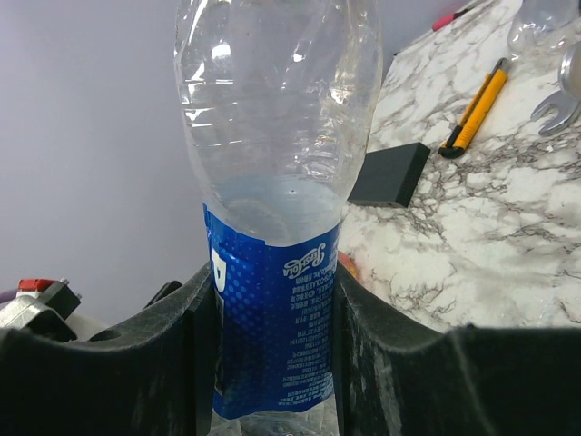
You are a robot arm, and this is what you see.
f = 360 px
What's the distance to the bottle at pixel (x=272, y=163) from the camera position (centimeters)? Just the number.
10.6
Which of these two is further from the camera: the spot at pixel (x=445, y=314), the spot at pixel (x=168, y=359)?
spot at pixel (x=445, y=314)
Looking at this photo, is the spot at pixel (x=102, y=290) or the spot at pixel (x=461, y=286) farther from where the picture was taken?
spot at pixel (x=102, y=290)
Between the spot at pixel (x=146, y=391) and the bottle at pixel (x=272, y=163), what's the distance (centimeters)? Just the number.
6.6
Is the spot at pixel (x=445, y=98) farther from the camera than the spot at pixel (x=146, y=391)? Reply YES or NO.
YES
